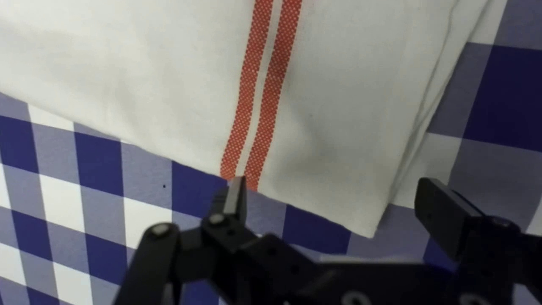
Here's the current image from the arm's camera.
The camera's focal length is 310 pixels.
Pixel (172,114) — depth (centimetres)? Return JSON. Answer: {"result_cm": 19.4}
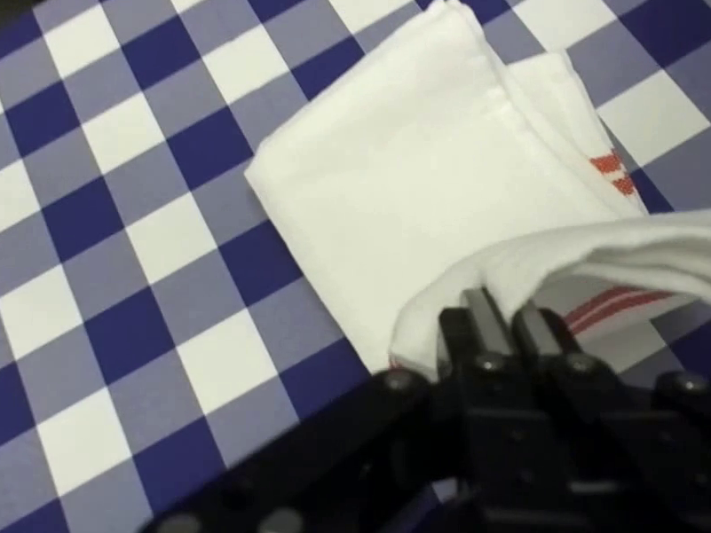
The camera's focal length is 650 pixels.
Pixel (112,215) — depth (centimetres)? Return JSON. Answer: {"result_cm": 39.7}
